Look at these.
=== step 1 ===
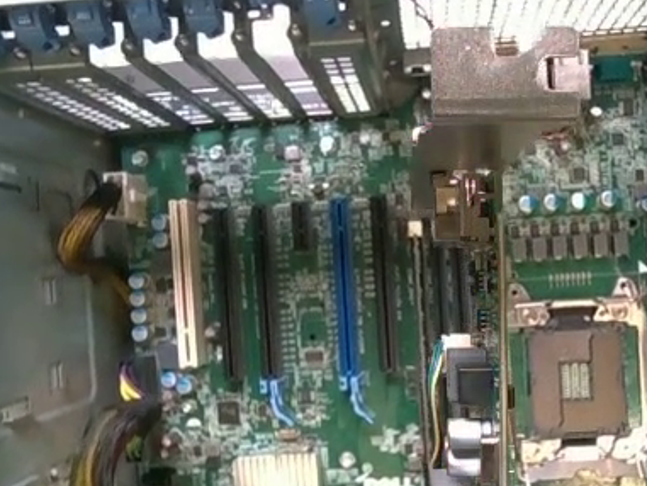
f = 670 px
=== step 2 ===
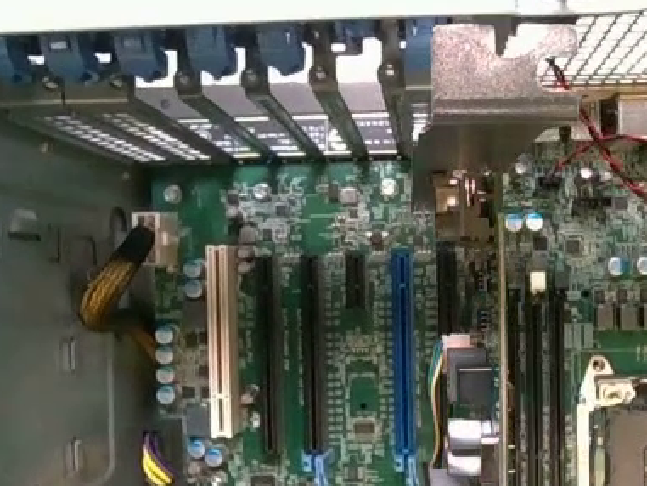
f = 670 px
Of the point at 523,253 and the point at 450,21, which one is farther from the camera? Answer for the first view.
the point at 523,253
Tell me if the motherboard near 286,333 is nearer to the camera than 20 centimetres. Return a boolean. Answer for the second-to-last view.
false
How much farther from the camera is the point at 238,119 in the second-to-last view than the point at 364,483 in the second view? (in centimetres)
5.7 centimetres
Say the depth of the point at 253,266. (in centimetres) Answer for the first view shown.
about 36.0 centimetres
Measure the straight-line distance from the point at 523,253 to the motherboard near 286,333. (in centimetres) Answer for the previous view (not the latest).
about 13.0 centimetres
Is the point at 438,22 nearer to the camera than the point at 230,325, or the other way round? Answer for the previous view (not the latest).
the point at 438,22
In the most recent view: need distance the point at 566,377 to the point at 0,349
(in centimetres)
about 22.4 centimetres
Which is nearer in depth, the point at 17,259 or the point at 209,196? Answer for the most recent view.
the point at 17,259
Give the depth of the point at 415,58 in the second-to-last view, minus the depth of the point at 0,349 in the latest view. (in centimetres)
9.5 centimetres
